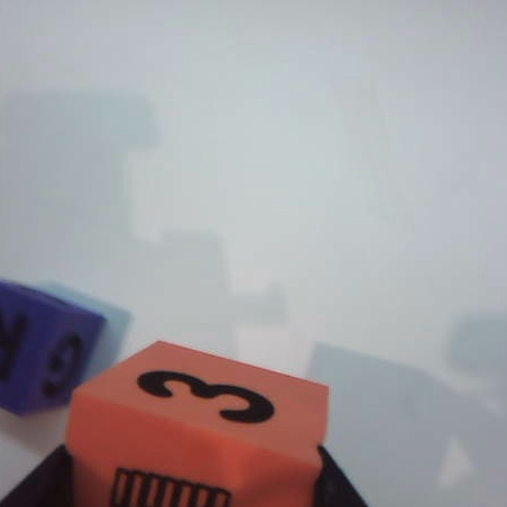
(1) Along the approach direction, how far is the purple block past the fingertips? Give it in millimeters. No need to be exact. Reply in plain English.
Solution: Projected onto the approach axis, the distance from the fingertips to the purple block comes to 114 millimeters.
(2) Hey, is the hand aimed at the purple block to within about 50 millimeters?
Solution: No
